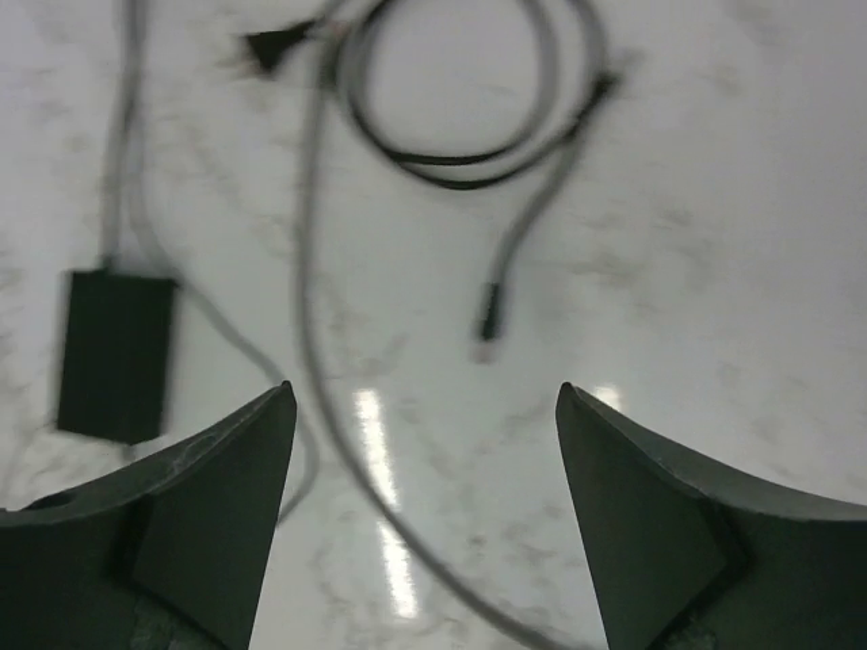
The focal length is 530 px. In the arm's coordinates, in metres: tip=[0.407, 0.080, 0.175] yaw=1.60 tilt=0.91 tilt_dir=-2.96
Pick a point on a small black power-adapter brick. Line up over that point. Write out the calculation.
Small black power-adapter brick: at (118, 314)
Where the gripper would land: (482, 369)
Offset right in the picture ≈ -0.217 m
Offset up in the picture ≈ 0.034 m
Picture right, in the arm's axes = (cos(yaw), sin(yaw)) = (cos(1.60), sin(1.60)) = (-0.029, 1.000)
Picture up, in the arm's axes = (-sin(yaw), cos(yaw)) = (-1.000, -0.029)
Move = offset right × picture right + offset up × picture up = -0.217 × (-0.029, 1.000) + 0.034 × (-1.000, -0.029) = (-0.028, -0.218) m
New position = tip + move = (0.407, 0.080) + (-0.028, -0.218) = (0.379, -0.138) m
Length of the move = √((-0.028)² + (-0.218)²) = 0.220 m
Lined up already (within 0.02 m)? 0.220 ≥ 0.02, so no
